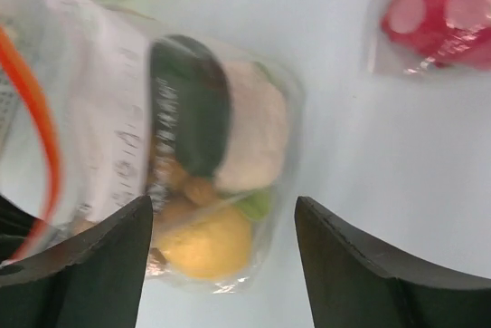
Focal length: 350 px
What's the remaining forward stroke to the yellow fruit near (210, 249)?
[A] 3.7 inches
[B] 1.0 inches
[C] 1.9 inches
[C] 1.9 inches

